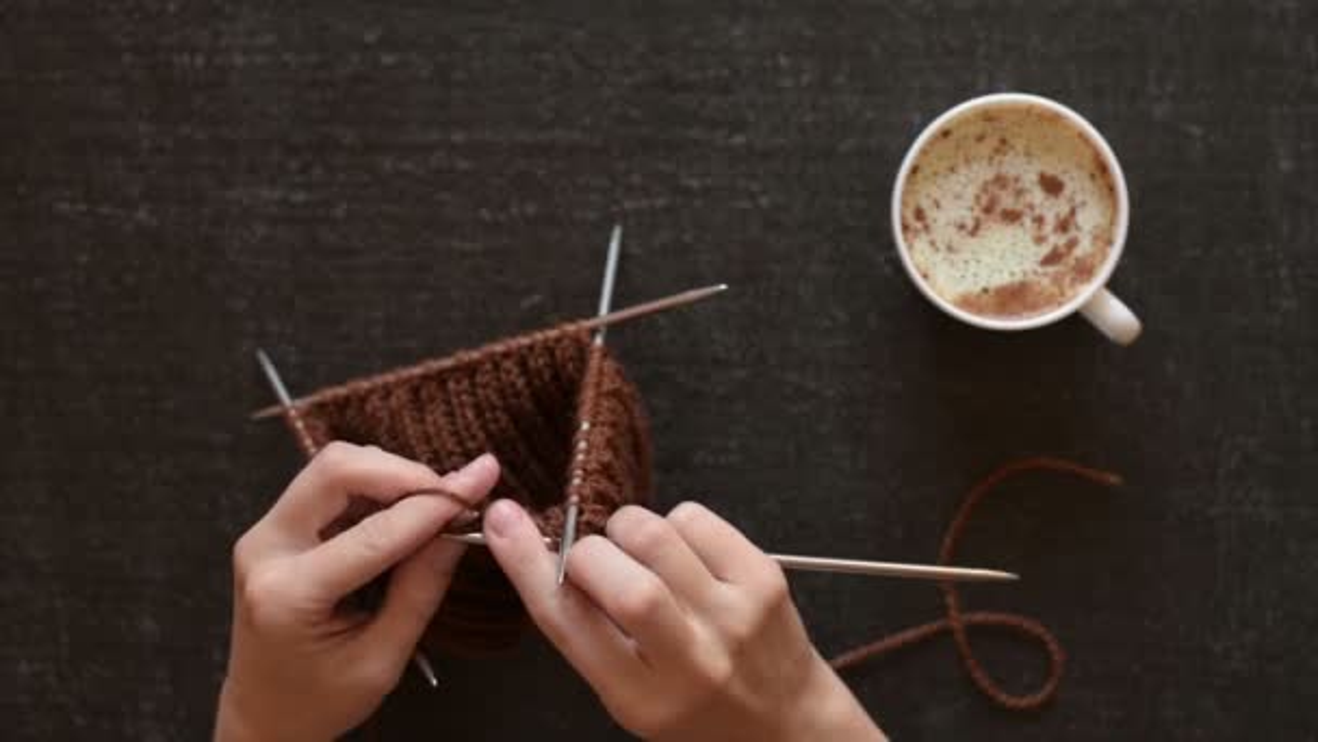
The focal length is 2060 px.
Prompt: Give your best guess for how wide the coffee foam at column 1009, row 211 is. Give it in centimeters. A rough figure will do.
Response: My estimate is 8 centimeters.

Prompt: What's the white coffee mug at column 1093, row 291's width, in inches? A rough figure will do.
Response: That'd be about 3 inches.

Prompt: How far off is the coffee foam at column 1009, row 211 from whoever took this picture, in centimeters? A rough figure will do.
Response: 76 centimeters, roughly.

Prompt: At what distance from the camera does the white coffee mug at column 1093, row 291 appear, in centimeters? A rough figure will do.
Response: I'd say 74 centimeters.

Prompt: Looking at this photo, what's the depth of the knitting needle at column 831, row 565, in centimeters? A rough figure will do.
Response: Looks like 68 centimeters.

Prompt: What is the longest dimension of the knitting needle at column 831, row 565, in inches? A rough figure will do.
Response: It measures roughly 8 inches.

